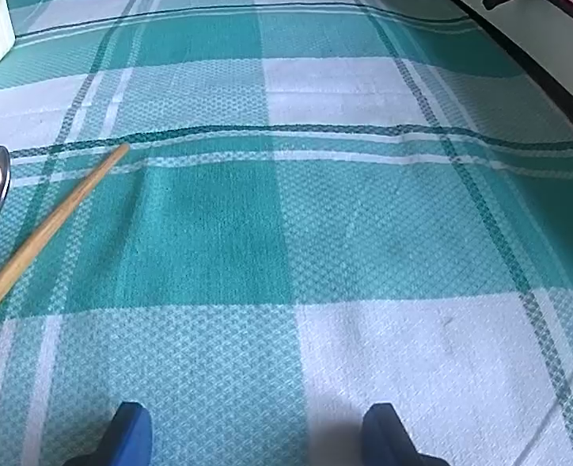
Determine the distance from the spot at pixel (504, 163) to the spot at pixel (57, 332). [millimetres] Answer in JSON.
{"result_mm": 195}
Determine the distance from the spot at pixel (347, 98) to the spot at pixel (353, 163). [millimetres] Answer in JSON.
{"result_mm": 55}
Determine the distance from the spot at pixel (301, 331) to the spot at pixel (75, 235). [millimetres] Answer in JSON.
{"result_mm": 88}
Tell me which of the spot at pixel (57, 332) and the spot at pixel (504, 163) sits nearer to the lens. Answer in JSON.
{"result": "spot at pixel (57, 332)"}
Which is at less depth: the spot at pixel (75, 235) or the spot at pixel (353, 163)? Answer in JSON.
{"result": "spot at pixel (75, 235)"}
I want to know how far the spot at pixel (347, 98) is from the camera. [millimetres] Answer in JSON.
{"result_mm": 237}
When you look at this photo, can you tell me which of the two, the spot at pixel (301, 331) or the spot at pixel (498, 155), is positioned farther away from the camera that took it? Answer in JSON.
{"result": "spot at pixel (498, 155)"}
